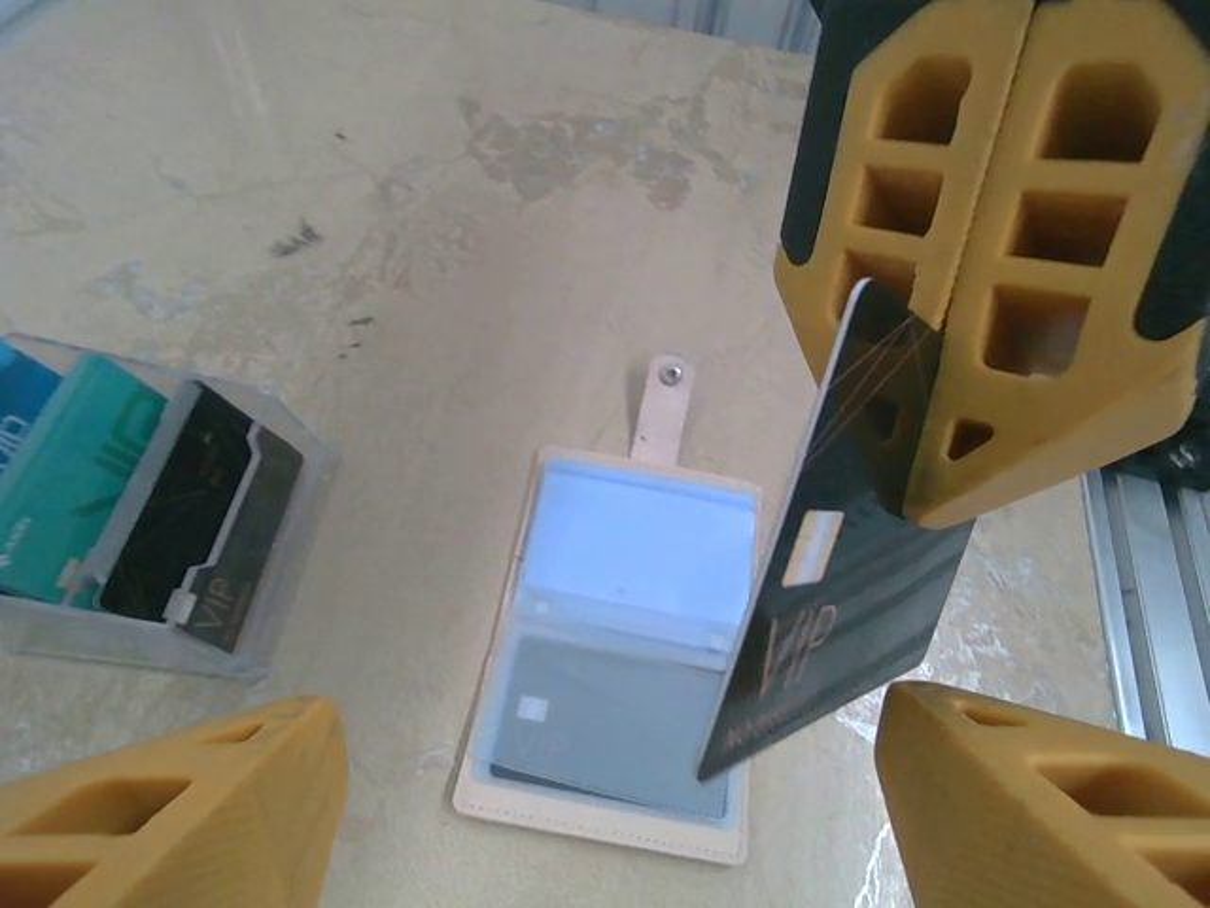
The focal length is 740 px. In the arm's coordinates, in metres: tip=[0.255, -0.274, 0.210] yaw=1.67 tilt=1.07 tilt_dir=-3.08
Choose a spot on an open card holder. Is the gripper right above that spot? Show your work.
Open card holder: at (624, 663)
Going straight down, the gripper lands at: (569, 870)
Offset right in the picture ≈ 0.020 m
Offset up in the picture ≈ 0.072 m
Picture right, in the arm's axes = (cos(yaw), sin(yaw)) = (cos(1.67), sin(1.67)) = (-0.099, 0.995)
Picture up, in the arm's axes = (-sin(yaw), cos(yaw)) = (-0.995, -0.099)
Move = offset right × picture right + offset up × picture up = 0.020 × (-0.099, 0.995) + 0.072 × (-0.995, -0.099) = (-0.074, 0.013) m
Target = tip + move = (0.255, -0.274) + (-0.074, 0.013) = (0.181, -0.261) m
Length of the move = √((-0.074)² + 0.013²) = 0.075 m
Lined up (within 0.02 m)? 0.075 ≥ 0.02, so no
